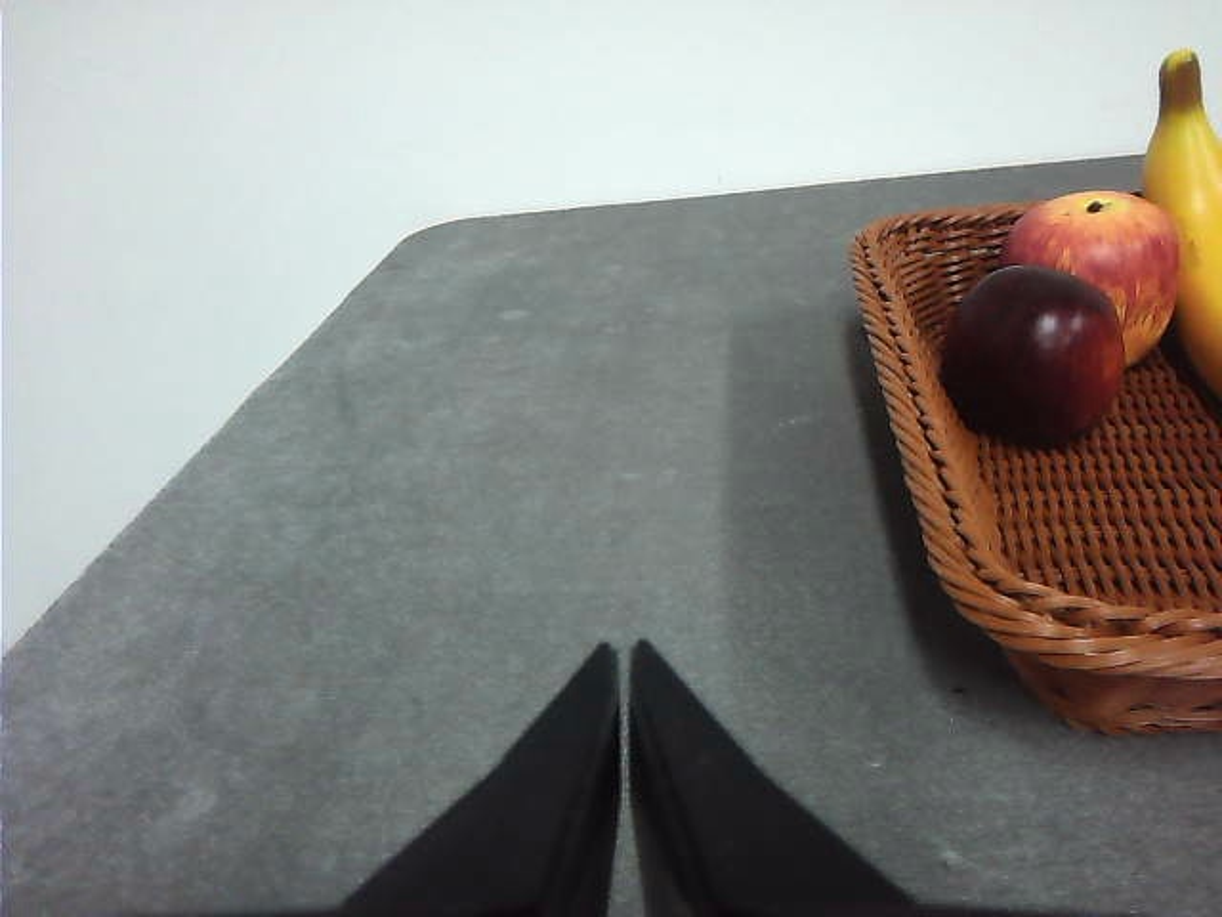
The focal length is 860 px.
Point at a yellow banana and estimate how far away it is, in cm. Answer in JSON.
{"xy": [1180, 172], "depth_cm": 36.7}
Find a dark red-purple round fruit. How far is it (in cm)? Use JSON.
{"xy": [1033, 358], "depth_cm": 31.4}
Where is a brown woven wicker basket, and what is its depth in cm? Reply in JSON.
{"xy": [1079, 549], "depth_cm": 29.0}
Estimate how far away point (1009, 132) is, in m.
0.666
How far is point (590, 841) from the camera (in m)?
0.093
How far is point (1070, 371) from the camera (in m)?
0.312
